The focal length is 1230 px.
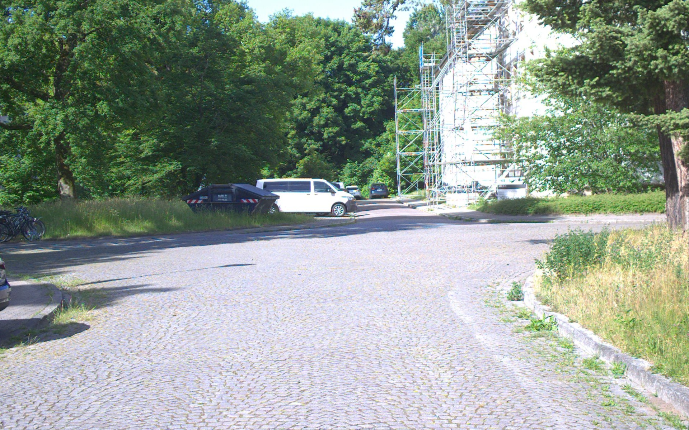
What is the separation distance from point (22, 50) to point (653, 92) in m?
44.8

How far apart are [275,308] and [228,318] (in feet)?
3.16

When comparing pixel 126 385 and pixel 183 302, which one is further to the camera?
pixel 183 302

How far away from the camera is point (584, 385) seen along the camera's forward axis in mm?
9691

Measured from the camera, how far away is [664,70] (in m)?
19.4

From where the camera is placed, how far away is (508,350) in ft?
38.1

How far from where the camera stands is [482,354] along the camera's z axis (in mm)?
11361

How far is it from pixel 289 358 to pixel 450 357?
1.45 m

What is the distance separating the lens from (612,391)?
31.1 feet

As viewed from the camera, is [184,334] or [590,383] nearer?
[590,383]

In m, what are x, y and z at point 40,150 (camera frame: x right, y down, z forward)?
(-18.08, -3.58, 73.53)

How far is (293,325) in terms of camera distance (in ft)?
46.4

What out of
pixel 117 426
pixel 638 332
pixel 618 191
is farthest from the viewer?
pixel 618 191

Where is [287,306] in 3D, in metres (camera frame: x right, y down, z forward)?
(-0.72, 1.27, 16.39)

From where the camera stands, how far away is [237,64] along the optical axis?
7647cm

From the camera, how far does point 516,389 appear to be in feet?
30.8

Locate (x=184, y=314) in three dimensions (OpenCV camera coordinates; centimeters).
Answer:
(-204, 134, 1595)

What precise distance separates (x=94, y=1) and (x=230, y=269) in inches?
1636

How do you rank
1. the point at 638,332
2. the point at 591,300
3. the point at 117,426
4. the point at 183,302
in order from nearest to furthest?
the point at 117,426 → the point at 638,332 → the point at 591,300 → the point at 183,302

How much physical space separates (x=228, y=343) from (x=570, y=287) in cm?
519

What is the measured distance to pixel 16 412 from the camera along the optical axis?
910 cm

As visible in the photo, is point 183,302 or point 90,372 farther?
point 183,302

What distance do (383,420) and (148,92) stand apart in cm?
5595
